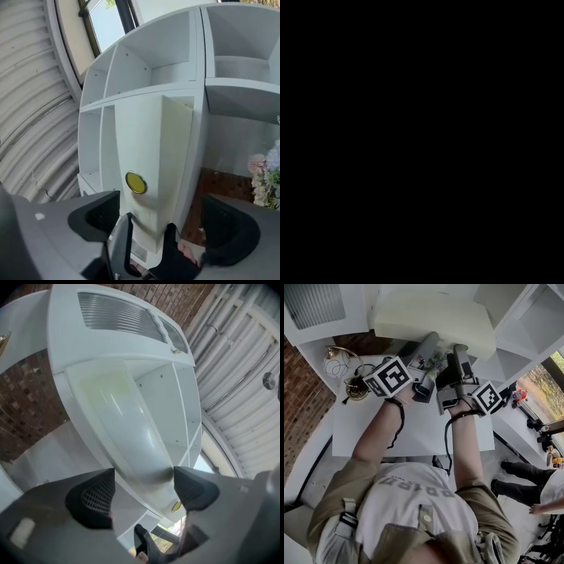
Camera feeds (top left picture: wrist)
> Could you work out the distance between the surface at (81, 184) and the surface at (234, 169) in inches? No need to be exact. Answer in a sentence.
The Euclidean distance from the surface at (81, 184) to the surface at (234, 169) measures 45 inches.
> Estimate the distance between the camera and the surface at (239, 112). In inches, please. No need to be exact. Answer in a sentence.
In camera coordinates, the surface at (239, 112) has a depth of 7 inches.
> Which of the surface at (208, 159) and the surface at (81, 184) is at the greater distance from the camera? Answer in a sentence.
Of the surface at (208, 159) and the surface at (81, 184), the more remote from the camera is the surface at (208, 159).
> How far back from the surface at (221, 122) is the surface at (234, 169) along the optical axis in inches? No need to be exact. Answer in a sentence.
The extra depth of the surface at (234, 169) over the surface at (221, 122) is 3 inches.
